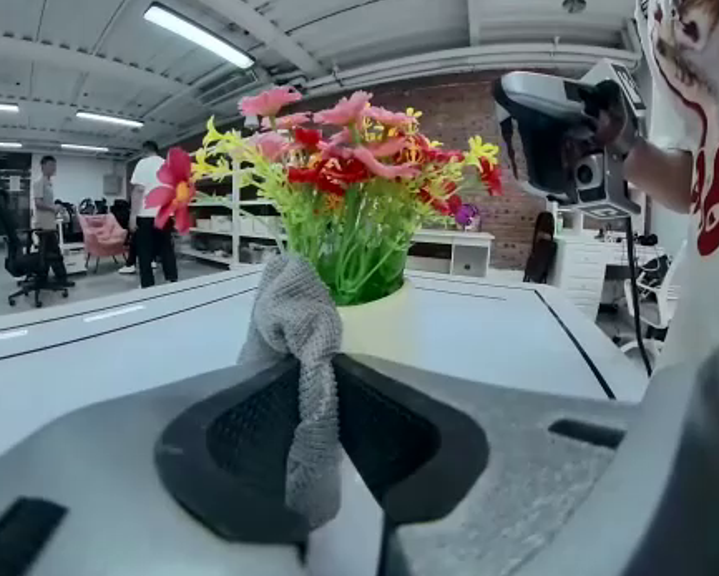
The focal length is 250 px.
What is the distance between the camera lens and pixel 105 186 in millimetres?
3477

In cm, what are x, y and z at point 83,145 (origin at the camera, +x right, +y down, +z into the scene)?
(-556.6, -263.9, 266.5)

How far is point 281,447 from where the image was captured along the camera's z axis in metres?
0.102

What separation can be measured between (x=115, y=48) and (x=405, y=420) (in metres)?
4.092

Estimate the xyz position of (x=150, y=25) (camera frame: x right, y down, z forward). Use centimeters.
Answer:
(-207.6, -262.8, 110.1)

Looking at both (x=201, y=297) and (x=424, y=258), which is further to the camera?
(x=424, y=258)

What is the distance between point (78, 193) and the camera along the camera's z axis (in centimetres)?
299.1

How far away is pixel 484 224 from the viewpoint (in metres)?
2.671

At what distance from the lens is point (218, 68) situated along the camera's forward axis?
2.157 m

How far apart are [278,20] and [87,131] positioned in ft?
16.032

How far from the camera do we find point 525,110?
17.2 centimetres

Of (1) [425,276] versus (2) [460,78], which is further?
(2) [460,78]

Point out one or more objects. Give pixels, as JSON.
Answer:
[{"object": "flower pot", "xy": [384, 324]}, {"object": "cloth", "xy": [304, 359]}]

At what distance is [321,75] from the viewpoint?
102.92 inches

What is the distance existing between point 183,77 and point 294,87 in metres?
1.790

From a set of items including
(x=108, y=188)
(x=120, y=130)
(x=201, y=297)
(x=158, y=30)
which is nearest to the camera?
(x=201, y=297)

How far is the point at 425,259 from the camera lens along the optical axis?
108.36 inches

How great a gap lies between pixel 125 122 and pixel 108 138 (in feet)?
4.504
